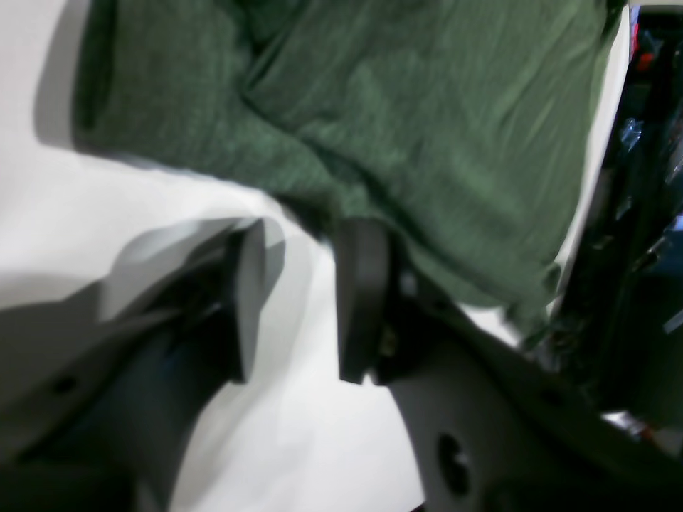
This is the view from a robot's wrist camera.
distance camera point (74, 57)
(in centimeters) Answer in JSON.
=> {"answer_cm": 7}
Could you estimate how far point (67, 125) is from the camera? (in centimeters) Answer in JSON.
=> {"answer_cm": 8}
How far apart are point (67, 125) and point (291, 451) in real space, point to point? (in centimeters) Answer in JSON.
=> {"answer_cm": 14}
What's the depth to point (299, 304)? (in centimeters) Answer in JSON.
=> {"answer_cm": 14}
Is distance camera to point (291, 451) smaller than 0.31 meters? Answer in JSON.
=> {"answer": true}
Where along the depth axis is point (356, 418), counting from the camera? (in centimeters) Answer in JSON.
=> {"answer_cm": 20}
